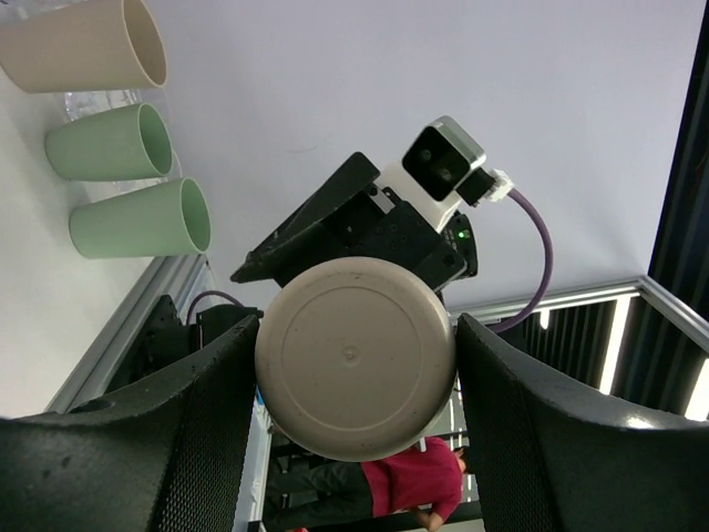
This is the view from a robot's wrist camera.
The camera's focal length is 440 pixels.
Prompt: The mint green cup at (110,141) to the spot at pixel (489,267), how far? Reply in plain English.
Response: Around 750 millimeters, point to point.

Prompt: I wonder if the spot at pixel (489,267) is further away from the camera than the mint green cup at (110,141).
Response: yes

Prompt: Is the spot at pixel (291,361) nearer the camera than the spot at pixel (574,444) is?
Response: no

